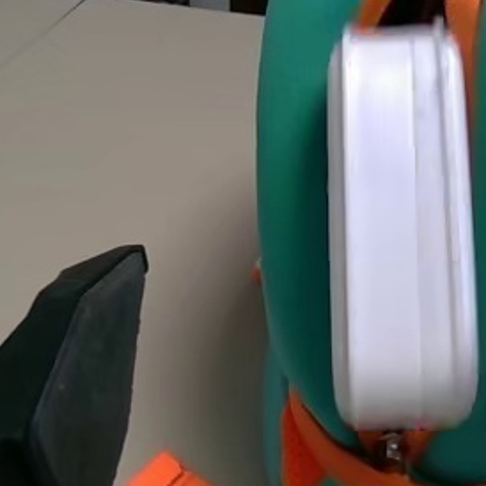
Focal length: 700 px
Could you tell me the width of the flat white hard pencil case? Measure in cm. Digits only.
3.0

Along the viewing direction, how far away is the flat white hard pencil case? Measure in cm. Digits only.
14.7

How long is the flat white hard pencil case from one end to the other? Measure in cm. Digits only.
8.9

